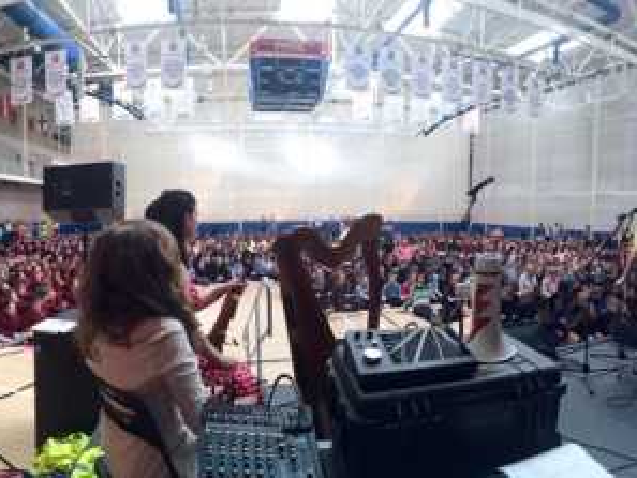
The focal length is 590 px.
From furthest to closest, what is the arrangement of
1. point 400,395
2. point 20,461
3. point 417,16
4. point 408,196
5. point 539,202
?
point 408,196
point 539,202
point 417,16
point 20,461
point 400,395

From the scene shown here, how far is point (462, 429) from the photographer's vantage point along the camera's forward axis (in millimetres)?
2369

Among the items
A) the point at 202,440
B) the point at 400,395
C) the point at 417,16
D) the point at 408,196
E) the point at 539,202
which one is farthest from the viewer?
the point at 408,196

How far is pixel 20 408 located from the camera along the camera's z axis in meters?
5.51

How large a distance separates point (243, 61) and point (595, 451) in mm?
23101

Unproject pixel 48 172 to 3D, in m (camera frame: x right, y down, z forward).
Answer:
(-1.80, -0.46, 4.52)

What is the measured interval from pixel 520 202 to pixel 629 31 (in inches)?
343

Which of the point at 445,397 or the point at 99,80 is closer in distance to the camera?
the point at 445,397

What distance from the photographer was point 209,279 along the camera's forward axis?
15.7m

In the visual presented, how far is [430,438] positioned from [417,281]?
8.81m

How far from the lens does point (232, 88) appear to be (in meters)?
28.2

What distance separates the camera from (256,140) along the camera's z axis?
28.3 metres

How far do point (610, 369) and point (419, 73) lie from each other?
1180 cm

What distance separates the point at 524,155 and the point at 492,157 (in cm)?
315

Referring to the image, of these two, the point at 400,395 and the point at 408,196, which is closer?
the point at 400,395

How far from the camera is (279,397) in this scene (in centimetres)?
489

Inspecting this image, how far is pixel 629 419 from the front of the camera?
11.7 ft

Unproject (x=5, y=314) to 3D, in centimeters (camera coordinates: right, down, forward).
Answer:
(-400, 100, 877)

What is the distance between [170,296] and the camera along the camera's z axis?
71.9 inches

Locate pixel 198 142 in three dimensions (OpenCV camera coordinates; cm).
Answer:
(-514, -439, 2843)

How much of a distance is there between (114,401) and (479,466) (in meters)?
1.46

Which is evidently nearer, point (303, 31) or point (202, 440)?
point (202, 440)

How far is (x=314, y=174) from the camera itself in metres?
28.4
